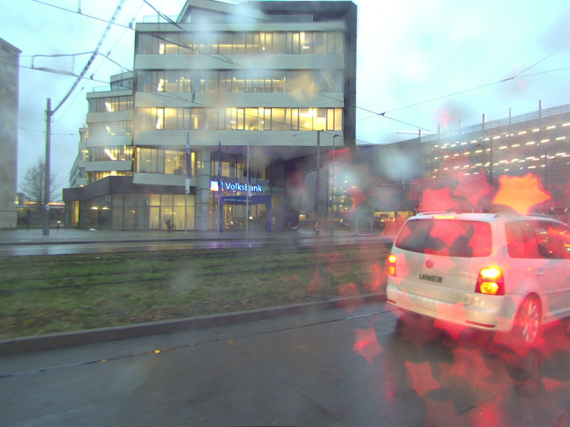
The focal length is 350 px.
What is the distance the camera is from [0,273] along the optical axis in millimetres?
7631

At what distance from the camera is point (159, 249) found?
13.9m

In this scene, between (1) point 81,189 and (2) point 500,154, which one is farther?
(2) point 500,154

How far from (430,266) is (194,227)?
34334 millimetres

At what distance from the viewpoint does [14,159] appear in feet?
98.1

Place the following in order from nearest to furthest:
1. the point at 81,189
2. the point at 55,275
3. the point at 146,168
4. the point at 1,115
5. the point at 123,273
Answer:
the point at 55,275
the point at 123,273
the point at 1,115
the point at 146,168
the point at 81,189

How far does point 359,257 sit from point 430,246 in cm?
767

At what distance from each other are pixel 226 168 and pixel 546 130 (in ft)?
211

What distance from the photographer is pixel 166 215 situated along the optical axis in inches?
1471

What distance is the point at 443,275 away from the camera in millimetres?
4513

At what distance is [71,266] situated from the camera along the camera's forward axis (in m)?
9.09

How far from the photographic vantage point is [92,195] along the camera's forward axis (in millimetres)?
43999

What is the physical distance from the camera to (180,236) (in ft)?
66.5

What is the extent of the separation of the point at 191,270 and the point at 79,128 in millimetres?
79066

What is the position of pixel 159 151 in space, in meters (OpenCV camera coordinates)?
(-13.05, -6.15, 35.77)

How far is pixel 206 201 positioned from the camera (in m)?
35.5

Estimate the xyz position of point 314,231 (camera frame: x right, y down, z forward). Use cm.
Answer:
(254, 148, 3104)

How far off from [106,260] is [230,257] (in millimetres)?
3825

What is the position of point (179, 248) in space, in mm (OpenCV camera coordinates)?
(-4421, 1403, 14423)

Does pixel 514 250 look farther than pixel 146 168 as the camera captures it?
No

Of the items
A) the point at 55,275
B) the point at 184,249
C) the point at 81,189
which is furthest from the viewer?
the point at 81,189

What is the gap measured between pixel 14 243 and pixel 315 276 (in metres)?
14.6

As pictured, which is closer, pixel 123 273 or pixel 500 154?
pixel 123 273
